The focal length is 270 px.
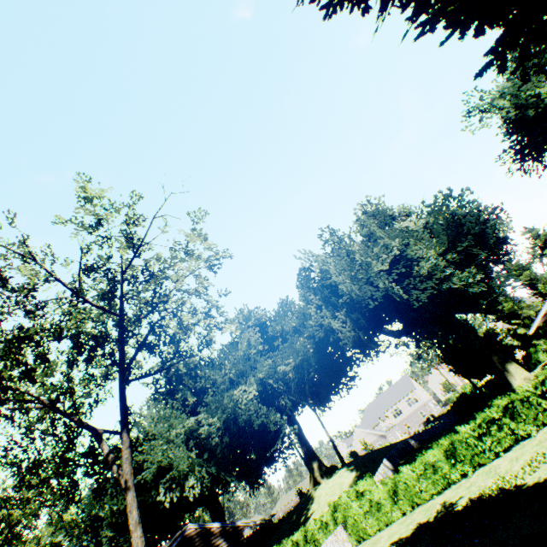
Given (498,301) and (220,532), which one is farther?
(498,301)

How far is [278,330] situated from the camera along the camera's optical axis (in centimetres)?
4841

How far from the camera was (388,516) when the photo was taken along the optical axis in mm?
17203

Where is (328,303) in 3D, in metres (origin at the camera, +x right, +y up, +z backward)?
(6.39, -3.52, -31.70)

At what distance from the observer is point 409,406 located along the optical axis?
7400 centimetres

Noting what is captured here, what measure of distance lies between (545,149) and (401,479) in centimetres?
2807

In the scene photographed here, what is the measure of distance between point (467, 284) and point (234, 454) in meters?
29.4

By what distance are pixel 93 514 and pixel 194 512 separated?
1222 centimetres

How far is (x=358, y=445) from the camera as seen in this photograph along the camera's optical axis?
215ft

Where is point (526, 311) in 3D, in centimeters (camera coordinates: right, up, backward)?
(3480, -524, -3769)

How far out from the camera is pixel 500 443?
15055 millimetres

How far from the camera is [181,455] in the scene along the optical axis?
29016 mm

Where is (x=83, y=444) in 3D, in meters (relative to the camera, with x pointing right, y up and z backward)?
(-27.10, -24.42, -38.97)

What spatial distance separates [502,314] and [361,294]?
3039 centimetres

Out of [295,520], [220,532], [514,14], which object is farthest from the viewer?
[295,520]

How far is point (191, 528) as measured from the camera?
69.1 feet

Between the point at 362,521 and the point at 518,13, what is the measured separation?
2468 cm

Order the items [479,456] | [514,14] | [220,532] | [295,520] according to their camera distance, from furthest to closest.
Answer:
[295,520] → [220,532] → [479,456] → [514,14]

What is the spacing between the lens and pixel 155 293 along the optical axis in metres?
17.5

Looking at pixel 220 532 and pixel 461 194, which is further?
pixel 461 194

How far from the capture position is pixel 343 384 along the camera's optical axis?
44.0 metres

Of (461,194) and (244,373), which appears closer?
(461,194)

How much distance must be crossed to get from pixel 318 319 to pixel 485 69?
2474 centimetres
